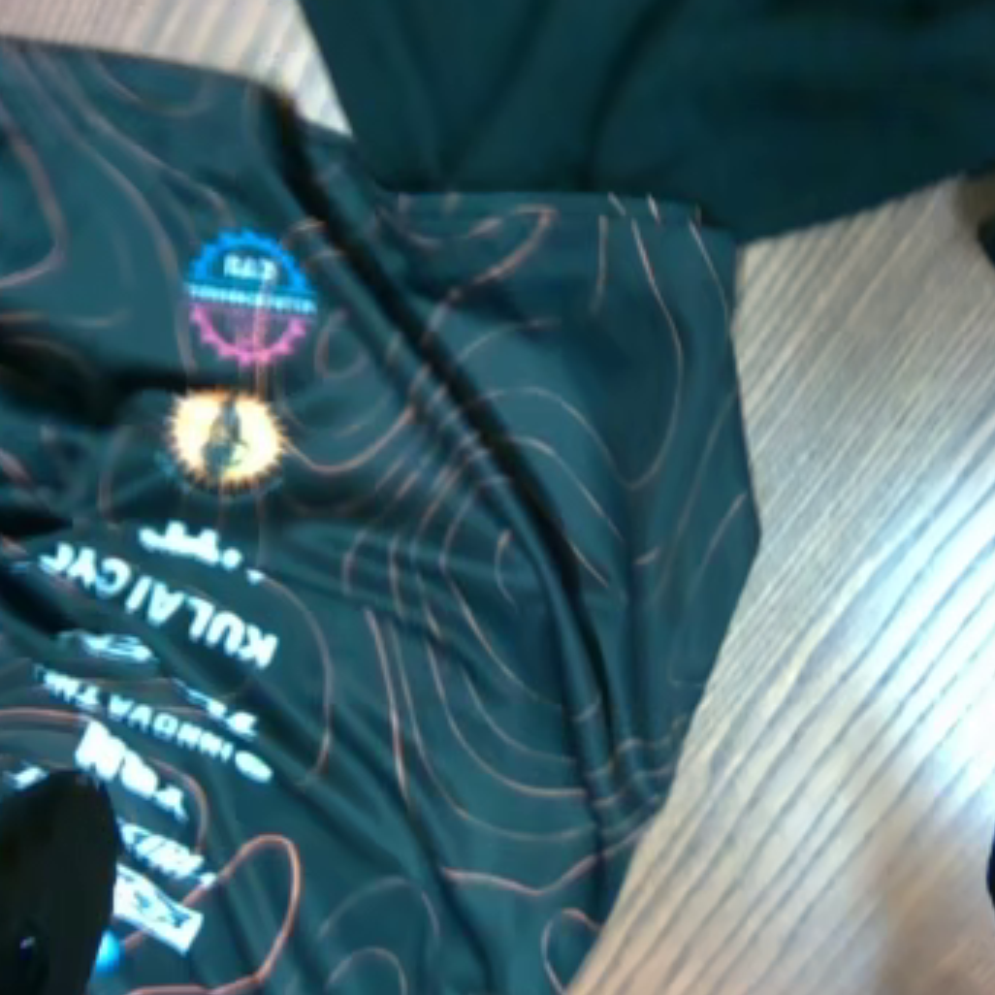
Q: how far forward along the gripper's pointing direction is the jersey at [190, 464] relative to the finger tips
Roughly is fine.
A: 22 cm.
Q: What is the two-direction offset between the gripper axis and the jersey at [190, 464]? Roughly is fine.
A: 13 cm left and 6 cm down.
